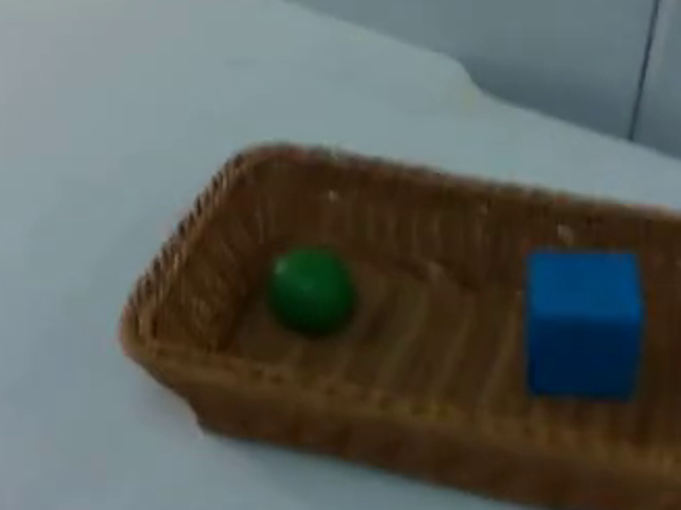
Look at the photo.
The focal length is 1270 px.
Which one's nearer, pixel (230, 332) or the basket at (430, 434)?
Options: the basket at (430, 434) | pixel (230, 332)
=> the basket at (430, 434)
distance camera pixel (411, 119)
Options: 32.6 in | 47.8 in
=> 32.6 in
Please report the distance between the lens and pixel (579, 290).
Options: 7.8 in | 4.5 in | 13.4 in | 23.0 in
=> 23.0 in
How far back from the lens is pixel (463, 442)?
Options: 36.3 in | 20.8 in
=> 20.8 in
